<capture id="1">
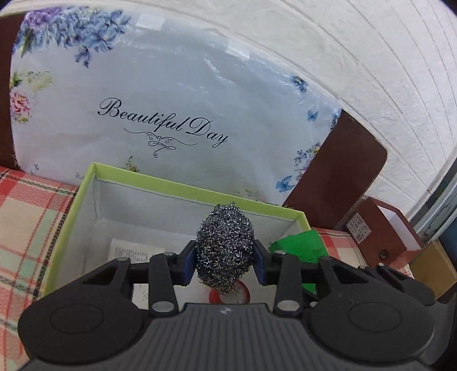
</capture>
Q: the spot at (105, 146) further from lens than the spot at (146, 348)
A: Yes.
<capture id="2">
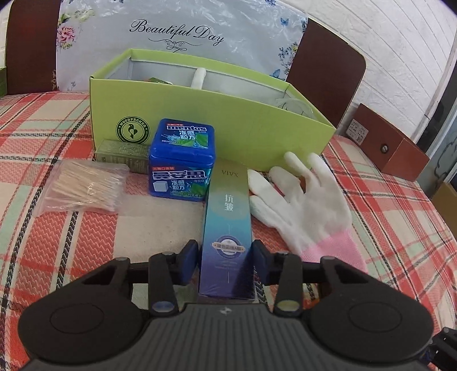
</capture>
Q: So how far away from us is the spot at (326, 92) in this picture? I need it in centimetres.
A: About 42.2 centimetres.
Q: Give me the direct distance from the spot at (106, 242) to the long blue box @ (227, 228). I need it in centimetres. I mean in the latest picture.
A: About 9.5 centimetres.
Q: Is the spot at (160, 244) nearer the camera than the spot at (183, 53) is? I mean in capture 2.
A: Yes.
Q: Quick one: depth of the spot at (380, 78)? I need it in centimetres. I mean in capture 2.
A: About 42.0 centimetres.
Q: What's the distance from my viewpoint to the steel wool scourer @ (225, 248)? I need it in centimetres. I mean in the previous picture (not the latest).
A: About 12.9 centimetres.
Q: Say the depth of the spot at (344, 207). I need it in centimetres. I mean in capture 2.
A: About 18.7 centimetres.
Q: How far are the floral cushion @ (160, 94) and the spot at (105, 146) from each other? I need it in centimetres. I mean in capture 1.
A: About 10.2 centimetres.
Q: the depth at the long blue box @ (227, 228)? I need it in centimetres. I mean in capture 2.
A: About 16.0 centimetres.
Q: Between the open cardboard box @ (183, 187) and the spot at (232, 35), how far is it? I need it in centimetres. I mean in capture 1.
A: About 19.2 centimetres.
